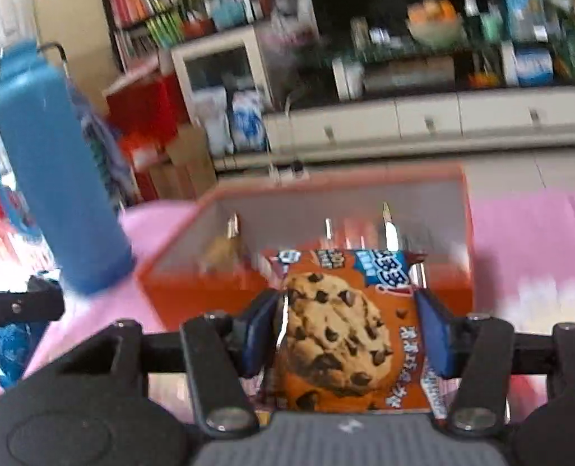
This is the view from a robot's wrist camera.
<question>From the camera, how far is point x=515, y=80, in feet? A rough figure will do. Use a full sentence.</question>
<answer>The camera's distance to point x=515, y=80 comes out to 4 feet.</answer>
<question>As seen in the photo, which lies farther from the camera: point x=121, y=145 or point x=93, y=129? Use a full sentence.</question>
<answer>From the camera's viewpoint, the farther of point x=121, y=145 and point x=93, y=129 is point x=121, y=145.</answer>
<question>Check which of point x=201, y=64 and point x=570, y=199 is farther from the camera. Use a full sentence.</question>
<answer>As for point x=201, y=64 and point x=570, y=199, the farther away is point x=201, y=64.</answer>
